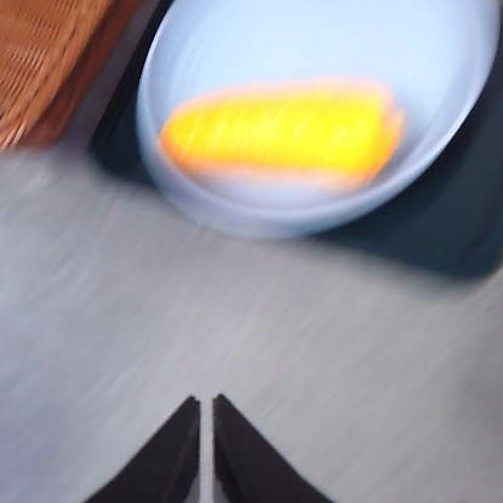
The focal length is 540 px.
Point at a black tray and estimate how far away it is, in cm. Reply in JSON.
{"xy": [451, 224], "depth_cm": 28.7}
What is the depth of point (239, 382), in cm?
30.3
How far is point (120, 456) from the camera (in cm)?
31.3
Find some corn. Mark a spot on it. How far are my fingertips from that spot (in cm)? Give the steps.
Where the fingertips would meet: pixel (207, 411), depth ≈ 12.3 cm
Corn: pixel (332, 133), depth ≈ 27.6 cm
Forward = object depth − fingertip depth = 27.6 − 12.3 = 15.3 cm
Right of the fingertips ≈ 6.4 cm
Down from the fingertips ≈ -10.4 cm
Distance = √(forward² + right² + down²) = √(15.3² + 6.4² + (-10.4)²) = 19.6 cm
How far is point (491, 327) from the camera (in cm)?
26.9
